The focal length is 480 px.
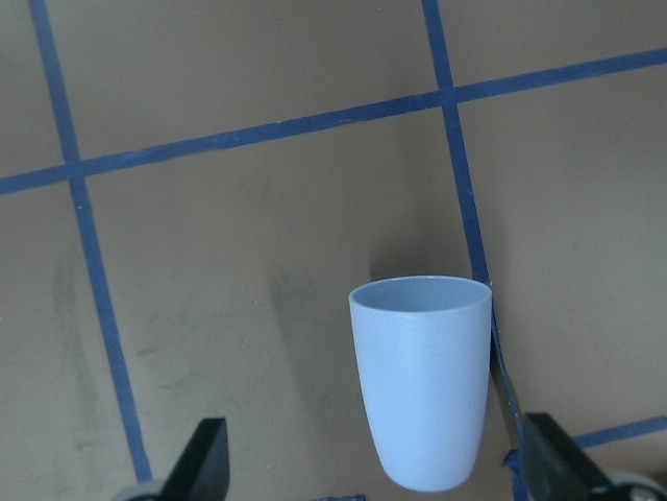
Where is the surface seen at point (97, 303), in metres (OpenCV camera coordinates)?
(-0.148, 0.032, 0.302)

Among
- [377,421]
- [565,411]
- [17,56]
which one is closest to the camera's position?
[377,421]

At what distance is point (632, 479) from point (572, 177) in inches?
8.07

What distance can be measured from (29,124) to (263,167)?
0.472 ft

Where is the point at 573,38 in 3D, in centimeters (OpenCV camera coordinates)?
(15.0, -13.5, 30.3)

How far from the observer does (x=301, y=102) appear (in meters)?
0.299

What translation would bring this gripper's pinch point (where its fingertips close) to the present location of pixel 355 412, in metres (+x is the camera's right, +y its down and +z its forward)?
(0.001, 0.046, 0.153)

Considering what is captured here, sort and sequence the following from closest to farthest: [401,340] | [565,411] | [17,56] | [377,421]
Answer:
[401,340]
[377,421]
[17,56]
[565,411]

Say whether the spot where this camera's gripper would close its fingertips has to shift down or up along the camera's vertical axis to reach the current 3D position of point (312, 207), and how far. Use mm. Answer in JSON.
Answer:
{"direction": "up", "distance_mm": 86}

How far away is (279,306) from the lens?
0.306 metres

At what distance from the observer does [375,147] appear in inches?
11.91

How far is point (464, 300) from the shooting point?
0.939ft

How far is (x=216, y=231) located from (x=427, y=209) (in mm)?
133

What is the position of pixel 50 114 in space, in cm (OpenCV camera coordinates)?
(-17.3, -8.4, 29.4)

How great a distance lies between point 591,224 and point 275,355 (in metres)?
0.219

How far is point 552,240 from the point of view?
0.311 m

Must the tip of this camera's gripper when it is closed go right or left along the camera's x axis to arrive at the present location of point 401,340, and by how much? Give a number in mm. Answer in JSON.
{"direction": "right", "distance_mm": 21}

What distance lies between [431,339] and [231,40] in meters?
0.212

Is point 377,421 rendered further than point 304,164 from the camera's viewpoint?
No

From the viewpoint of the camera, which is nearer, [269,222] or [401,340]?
[401,340]

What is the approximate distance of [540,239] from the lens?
1.019 ft

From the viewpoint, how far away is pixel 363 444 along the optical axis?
1.032 feet

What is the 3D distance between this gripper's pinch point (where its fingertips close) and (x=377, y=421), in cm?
11.0

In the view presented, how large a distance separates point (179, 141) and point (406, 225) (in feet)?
0.493

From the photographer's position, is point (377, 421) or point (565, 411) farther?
point (565, 411)

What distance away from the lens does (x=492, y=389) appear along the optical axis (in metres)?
0.316

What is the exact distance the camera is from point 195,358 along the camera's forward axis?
12.06 inches
